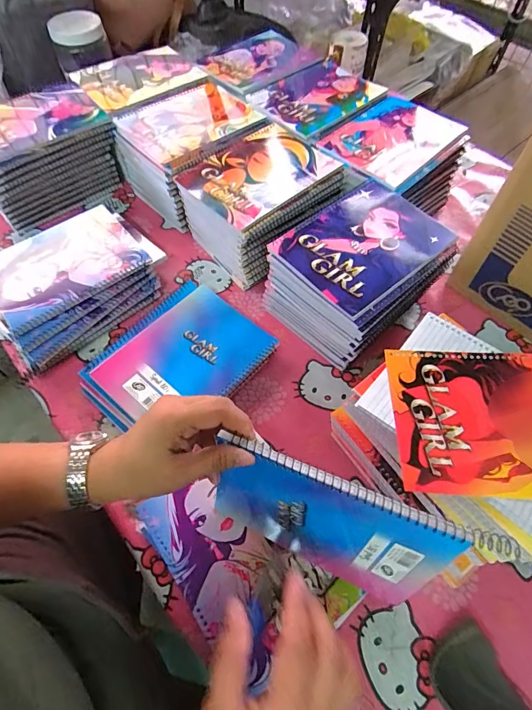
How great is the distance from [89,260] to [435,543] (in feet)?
1.732

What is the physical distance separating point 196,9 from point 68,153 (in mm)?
556

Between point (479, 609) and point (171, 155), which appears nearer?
point (479, 609)

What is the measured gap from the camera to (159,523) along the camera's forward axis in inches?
16.02

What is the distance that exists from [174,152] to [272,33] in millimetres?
412

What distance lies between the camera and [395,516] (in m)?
0.286

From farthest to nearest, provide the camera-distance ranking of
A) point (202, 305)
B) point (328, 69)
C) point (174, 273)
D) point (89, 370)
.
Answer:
point (328, 69), point (174, 273), point (202, 305), point (89, 370)

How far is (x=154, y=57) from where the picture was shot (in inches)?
28.13

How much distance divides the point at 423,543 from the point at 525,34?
178.9cm

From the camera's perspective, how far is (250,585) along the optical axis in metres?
0.380

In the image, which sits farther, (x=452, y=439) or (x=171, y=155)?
(x=171, y=155)

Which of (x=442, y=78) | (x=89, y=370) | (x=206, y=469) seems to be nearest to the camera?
(x=206, y=469)

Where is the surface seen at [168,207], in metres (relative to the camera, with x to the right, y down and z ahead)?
(-0.158, -0.239, 0.637)

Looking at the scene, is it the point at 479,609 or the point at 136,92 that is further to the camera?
the point at 136,92

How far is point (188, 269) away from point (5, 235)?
1.055 ft

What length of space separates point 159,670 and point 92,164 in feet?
2.295

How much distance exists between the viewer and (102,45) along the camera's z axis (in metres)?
0.737

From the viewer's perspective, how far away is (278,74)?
69.5cm

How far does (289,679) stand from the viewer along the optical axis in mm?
232

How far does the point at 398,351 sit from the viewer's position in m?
0.416

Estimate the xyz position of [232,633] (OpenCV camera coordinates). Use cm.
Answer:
(-2.2, 18.1, 25.6)

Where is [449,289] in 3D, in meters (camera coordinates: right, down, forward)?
(0.283, -0.101, 0.607)

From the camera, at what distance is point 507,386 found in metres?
0.391
